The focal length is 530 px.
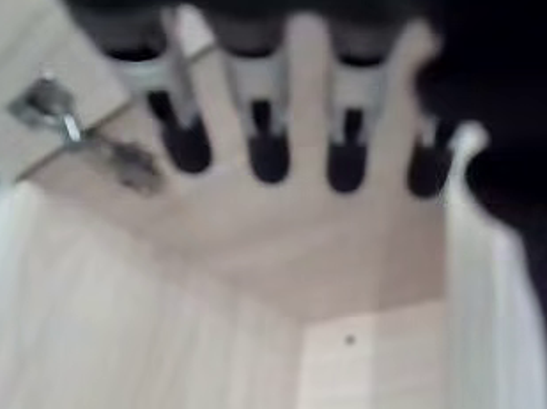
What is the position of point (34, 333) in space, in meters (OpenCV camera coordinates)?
(-0.192, 0.106, 0.449)

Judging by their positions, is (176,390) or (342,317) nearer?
(176,390)

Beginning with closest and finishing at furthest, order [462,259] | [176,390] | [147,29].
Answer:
[147,29]
[462,259]
[176,390]

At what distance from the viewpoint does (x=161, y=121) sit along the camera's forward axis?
15.1 cm

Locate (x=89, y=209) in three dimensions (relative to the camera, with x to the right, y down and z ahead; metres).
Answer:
(-0.162, 0.007, 0.509)

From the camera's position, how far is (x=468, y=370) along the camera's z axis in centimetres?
14.5

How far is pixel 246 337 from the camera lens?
60.4 cm

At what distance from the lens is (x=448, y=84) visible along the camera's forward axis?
0.062 metres

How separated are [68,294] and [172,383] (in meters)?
0.129

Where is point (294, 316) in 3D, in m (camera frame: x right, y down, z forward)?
(0.026, 0.139, 0.665)

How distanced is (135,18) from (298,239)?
40.9cm

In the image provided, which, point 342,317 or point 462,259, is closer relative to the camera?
point 462,259

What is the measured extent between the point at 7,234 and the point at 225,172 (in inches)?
7.59

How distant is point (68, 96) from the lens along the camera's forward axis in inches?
15.22

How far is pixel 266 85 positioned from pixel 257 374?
507 millimetres

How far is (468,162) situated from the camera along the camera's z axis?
0.064 meters

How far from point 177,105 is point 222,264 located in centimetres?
44.0

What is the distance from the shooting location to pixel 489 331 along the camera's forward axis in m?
0.146

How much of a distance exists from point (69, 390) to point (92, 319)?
0.064 meters

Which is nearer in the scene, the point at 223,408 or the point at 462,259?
the point at 462,259

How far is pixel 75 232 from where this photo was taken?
49.8 centimetres

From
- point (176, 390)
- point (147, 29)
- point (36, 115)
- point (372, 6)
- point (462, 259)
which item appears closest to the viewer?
point (372, 6)

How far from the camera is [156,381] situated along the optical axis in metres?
0.507
